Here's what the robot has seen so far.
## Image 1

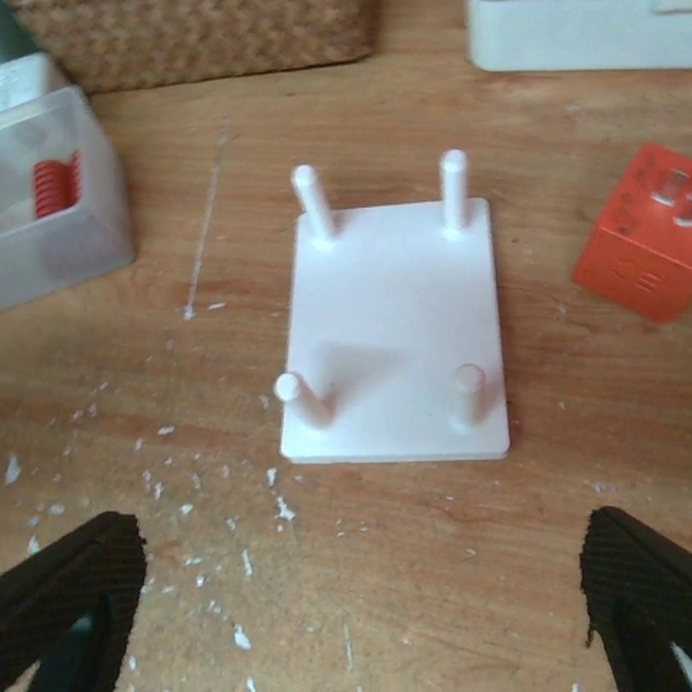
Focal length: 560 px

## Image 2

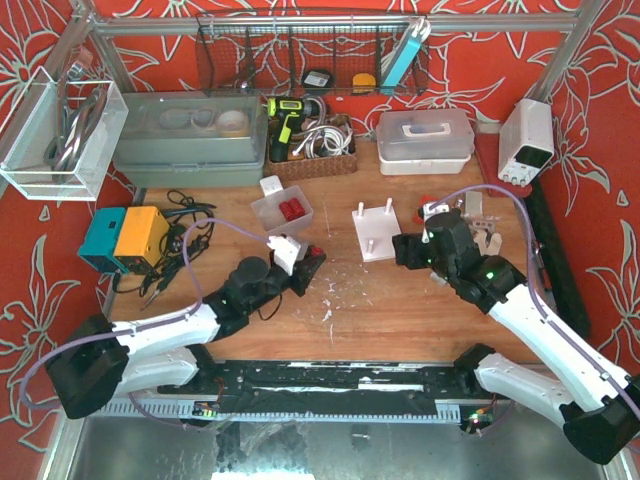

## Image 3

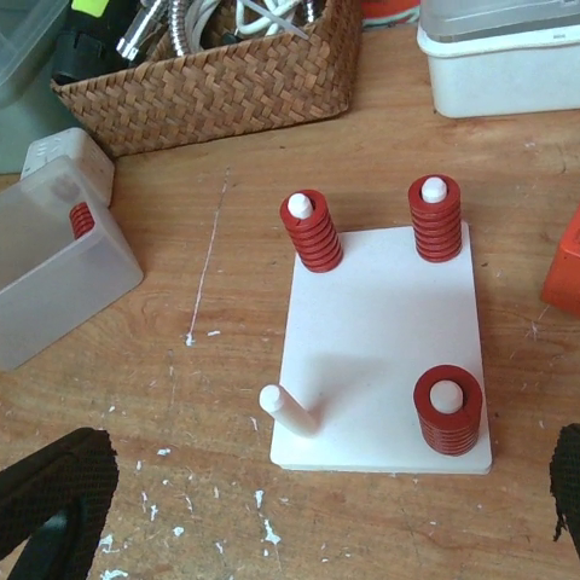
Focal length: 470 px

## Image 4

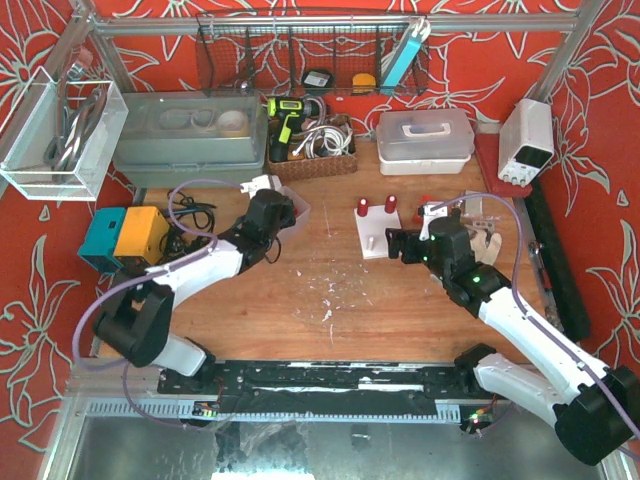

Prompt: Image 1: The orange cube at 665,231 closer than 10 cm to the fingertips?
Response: No

